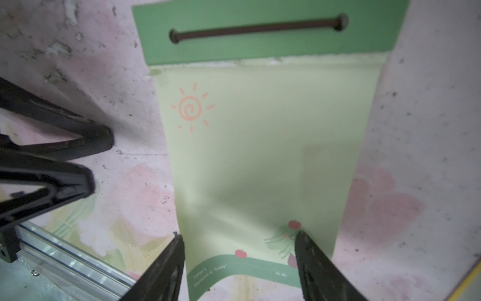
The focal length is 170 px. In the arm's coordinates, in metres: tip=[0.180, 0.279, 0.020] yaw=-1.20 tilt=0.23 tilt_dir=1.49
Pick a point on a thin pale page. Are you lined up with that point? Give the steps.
Thin pale page: at (264, 122)
Where the gripper would land: (241, 233)
Gap right in the image ≈ 0.010 m
Gap up in the image ≈ 0.065 m
Image right, in the arm's axes = (cos(yaw), sin(yaw)) = (cos(-1.20), sin(-1.20)) = (0.362, -0.932)
Image up, in the arm's axes = (-sin(yaw), cos(yaw)) = (0.932, 0.362)
Move = gap right × image right + gap up × image up = 0.010 × (0.362, -0.932) + 0.065 × (0.932, 0.362) = (0.064, 0.014) m
Target = tip + move = (0.180, 0.279) + (0.064, 0.014) = (0.244, 0.293) m
Length of the move = √(0.064² + 0.014²) = 0.066 m
Lined up (within 0.02 m)? 0.066 ≥ 0.02, so no
